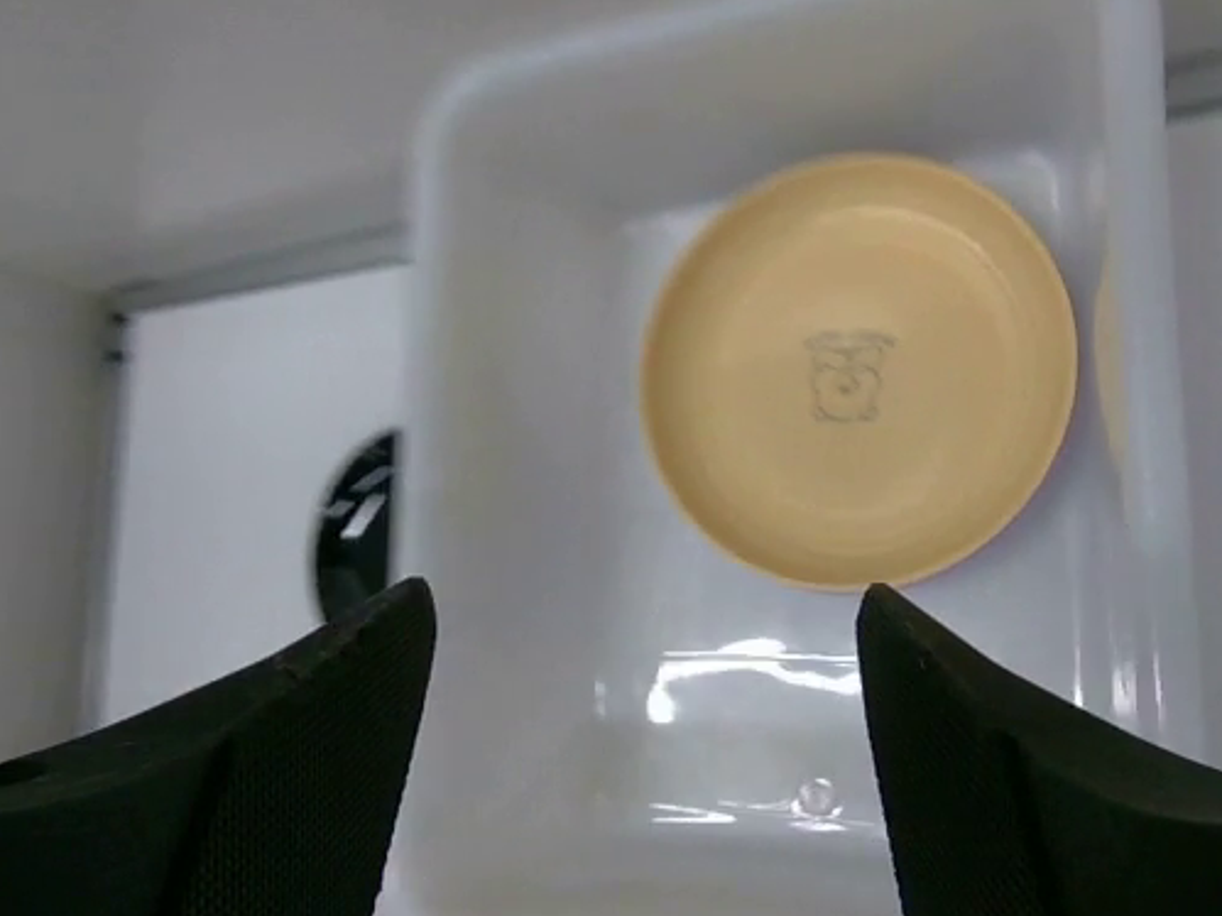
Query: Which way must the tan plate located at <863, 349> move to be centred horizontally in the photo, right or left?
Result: left
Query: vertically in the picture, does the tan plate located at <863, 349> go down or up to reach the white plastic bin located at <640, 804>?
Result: down
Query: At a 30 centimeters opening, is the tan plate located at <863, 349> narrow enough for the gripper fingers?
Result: yes
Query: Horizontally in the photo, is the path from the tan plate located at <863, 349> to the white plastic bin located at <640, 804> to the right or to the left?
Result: left
